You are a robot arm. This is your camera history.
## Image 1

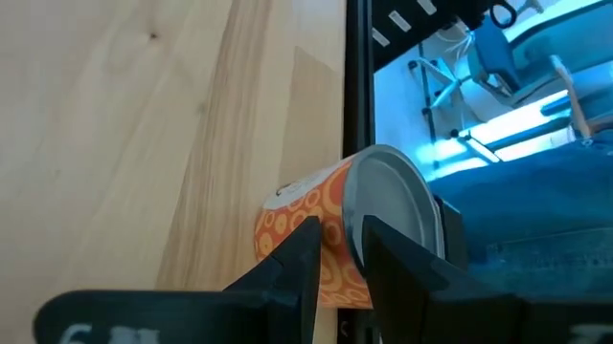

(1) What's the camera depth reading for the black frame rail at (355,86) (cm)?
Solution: I'd say 22.7 centimetres.
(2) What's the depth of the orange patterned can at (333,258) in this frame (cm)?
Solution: Looks like 10.8 centimetres.
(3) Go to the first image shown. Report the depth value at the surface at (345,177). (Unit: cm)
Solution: It's about 11.2 centimetres away.
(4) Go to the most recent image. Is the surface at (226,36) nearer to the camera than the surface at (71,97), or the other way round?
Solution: The surface at (71,97) is the nearer one.
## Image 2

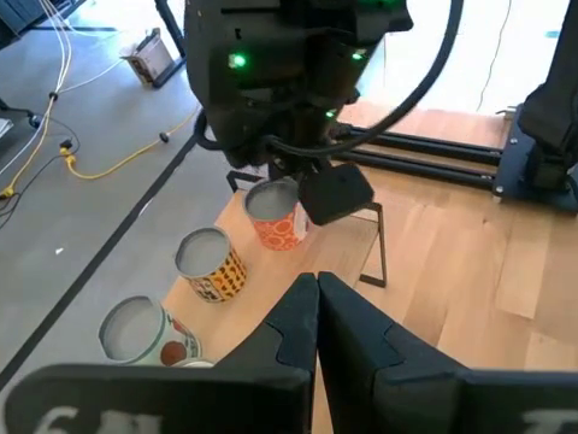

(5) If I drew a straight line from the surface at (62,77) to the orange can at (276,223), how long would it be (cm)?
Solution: About 354.9 centimetres, straight-line.
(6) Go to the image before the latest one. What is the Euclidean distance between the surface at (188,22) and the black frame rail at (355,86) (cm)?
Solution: I'd say 11.9 centimetres.
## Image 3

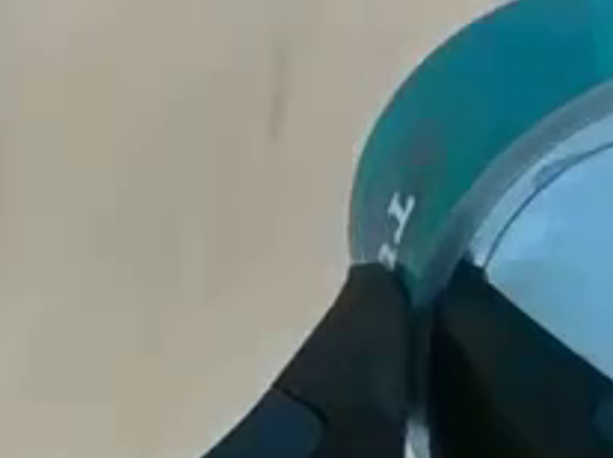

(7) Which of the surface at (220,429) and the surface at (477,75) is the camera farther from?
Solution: Looks like the surface at (220,429).
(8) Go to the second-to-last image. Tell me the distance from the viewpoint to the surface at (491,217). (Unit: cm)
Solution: Maybe 58.3 centimetres.
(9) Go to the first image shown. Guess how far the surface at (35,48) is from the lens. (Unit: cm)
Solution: Its depth is about 10.9 centimetres.
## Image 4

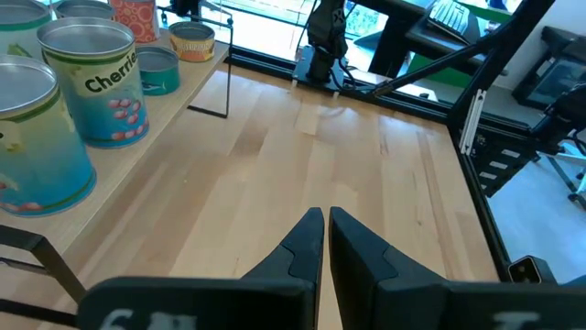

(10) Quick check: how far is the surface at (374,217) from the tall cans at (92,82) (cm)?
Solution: Roughly 41.9 centimetres.
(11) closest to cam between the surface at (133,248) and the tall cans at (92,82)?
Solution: The tall cans at (92,82) are closer to the camera.
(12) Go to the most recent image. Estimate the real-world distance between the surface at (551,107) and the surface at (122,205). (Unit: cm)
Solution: approx 95.4 centimetres
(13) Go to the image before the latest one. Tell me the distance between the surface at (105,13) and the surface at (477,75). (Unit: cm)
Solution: Approximately 13.7 centimetres.
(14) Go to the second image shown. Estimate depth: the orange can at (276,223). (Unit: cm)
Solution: Around 40.8 centimetres.
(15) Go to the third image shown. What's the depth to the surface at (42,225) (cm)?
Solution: Estimated at 22.8 centimetres.
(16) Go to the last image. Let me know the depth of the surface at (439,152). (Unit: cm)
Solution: That's 66.9 centimetres.
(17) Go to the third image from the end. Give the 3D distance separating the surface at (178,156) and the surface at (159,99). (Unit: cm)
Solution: I get 68.4 centimetres.
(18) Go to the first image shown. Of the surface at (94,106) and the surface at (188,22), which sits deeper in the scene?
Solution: The surface at (188,22), it's more distant.
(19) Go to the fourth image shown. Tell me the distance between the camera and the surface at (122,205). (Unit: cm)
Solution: 41.1 centimetres or so.
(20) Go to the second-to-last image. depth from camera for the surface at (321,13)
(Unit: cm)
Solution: Estimated at 24.5 centimetres.
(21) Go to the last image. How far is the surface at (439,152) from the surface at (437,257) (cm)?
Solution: That's roughly 28.9 centimetres.
